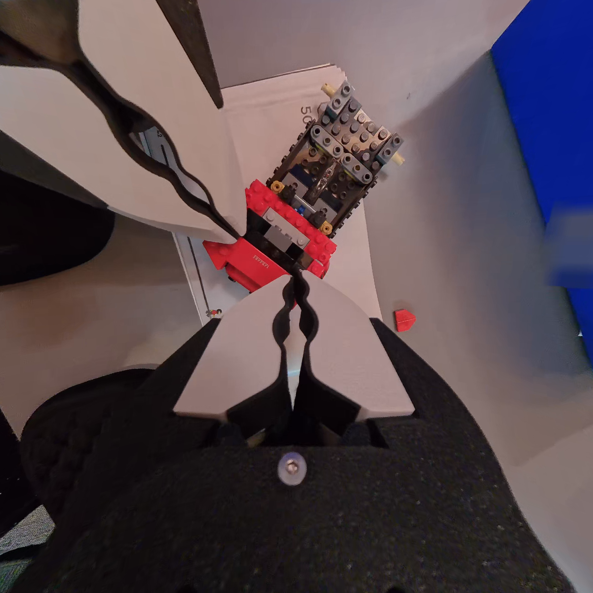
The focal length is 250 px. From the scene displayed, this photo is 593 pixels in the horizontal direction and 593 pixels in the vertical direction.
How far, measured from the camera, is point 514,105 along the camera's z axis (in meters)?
0.156

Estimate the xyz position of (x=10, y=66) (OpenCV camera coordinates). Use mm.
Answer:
(-80, -64, 69)

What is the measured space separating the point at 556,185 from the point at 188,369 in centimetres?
22.8

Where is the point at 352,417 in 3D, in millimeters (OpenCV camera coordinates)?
(14, 31, 64)

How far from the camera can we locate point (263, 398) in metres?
0.068

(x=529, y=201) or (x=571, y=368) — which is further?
(x=571, y=368)

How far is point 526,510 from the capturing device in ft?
0.746

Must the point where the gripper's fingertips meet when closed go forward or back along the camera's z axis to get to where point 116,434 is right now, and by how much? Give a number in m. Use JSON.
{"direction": "back", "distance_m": 0.085}

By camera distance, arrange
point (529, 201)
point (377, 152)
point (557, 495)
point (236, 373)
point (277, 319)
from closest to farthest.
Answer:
point (236, 373) < point (277, 319) < point (377, 152) < point (529, 201) < point (557, 495)

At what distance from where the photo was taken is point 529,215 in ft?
0.583

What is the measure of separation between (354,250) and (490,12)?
164mm

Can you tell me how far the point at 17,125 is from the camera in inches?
3.00

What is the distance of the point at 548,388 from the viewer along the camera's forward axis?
8.07 inches

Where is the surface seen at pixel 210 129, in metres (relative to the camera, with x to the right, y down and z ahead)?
(-0.033, -0.063, 0.094)

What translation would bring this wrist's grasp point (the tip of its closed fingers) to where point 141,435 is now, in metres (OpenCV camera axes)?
(-0.035, 0.043, -0.085)

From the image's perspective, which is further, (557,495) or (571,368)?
(557,495)

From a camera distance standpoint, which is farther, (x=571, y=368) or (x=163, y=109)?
(x=571, y=368)

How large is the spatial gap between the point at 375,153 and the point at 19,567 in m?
0.516

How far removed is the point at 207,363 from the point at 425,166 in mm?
182

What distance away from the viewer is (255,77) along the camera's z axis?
153 mm

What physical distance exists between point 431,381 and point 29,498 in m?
0.335

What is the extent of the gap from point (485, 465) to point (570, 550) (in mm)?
357

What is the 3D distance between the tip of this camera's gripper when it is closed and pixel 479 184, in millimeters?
147

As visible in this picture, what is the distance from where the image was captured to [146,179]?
0.096m

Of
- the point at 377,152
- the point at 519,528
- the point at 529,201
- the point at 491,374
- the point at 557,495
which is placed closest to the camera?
the point at 519,528

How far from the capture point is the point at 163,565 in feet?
0.127

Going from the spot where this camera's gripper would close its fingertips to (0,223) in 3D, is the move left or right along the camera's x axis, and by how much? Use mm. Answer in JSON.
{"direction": "left", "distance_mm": 169}
